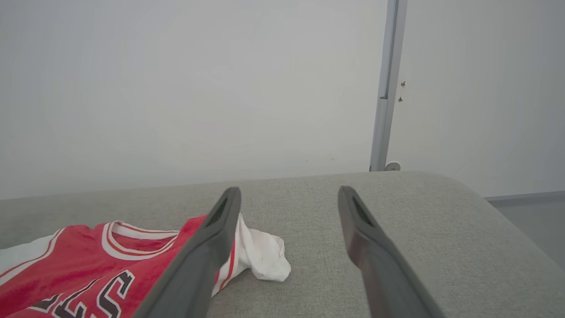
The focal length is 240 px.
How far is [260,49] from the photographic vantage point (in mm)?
494

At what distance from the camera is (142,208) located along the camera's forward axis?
401 millimetres

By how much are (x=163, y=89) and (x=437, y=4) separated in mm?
625

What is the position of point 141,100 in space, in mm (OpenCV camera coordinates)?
(-314, -130, 530)

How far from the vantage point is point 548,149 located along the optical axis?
67.6 cm

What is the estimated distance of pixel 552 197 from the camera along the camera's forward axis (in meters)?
0.76

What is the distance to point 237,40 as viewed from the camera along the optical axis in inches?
19.04

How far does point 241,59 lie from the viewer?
50.0cm

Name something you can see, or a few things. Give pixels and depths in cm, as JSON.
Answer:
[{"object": "vertical post", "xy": [386, 75], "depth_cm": 54.9}]

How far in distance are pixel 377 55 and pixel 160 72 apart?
0.47 metres

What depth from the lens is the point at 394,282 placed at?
0.216ft

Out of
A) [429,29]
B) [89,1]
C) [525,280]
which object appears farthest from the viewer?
[429,29]

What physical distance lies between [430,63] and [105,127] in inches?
30.69

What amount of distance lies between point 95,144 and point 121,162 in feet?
0.23

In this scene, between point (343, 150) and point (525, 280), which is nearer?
point (525, 280)

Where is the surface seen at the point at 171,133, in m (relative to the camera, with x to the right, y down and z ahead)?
(-0.262, -0.059, 0.569)

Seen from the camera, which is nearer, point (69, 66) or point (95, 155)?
point (69, 66)

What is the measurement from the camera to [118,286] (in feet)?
0.69
